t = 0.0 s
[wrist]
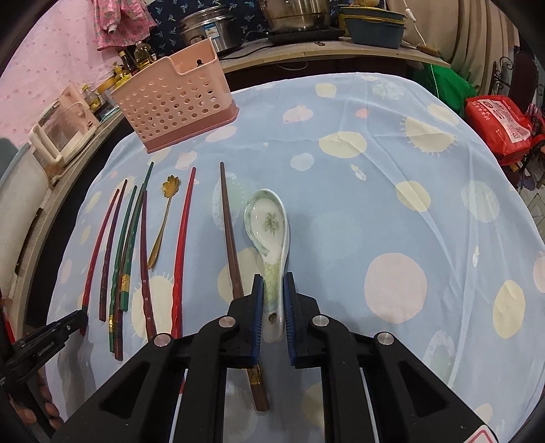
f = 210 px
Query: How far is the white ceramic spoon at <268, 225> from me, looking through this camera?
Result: 6.4 inches.
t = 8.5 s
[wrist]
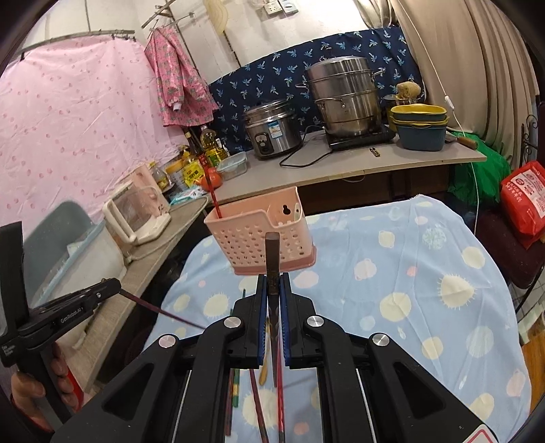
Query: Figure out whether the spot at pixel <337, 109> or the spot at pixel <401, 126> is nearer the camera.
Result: The spot at pixel <401, 126>.
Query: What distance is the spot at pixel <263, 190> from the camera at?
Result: 28.3 inches.
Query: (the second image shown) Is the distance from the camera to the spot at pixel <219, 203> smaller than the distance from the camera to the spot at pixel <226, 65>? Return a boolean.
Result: True
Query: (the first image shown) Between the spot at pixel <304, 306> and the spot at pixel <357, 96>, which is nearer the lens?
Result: The spot at pixel <304, 306>.
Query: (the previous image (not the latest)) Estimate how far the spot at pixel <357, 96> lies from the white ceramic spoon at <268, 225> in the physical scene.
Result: 9.6 inches.
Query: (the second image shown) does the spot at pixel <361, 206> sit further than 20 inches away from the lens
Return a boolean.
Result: True
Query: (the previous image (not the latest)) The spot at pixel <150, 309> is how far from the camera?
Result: 6.1 inches.
